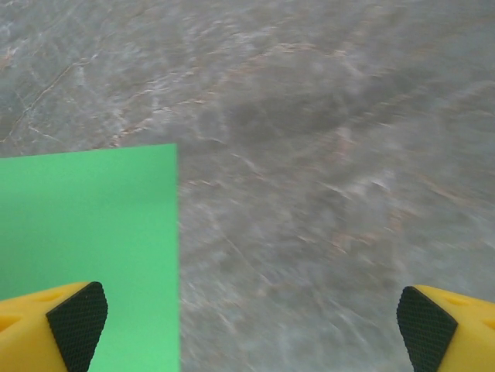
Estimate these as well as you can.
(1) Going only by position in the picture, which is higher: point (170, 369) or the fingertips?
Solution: the fingertips
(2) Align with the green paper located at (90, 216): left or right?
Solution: left
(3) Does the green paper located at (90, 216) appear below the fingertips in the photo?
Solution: no
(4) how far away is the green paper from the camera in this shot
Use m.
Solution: 0.194
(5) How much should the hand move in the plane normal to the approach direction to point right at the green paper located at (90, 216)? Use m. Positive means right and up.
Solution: -0.104, -0.031
